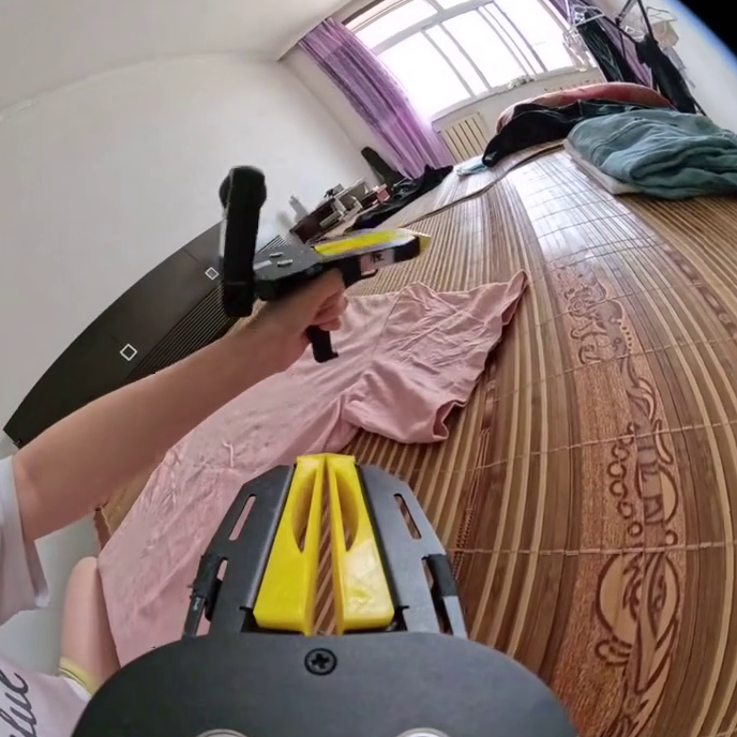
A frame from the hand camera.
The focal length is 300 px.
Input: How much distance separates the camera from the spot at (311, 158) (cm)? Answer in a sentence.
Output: In this image, the depth of the spot at (311, 158) is roughly 314.0 cm.
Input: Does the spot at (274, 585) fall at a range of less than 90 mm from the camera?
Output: Yep.
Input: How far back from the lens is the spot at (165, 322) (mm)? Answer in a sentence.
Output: Looking through the camera, the spot at (165, 322) is about 1540 mm away.
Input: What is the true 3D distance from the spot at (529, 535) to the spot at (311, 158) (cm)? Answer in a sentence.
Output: The spot at (529, 535) and the spot at (311, 158) are 403.5 cm apart.
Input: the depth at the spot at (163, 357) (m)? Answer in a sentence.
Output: The camera sees the spot at (163, 357) at a depth of 1.474 m.
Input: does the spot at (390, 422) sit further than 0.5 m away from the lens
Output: Nope.
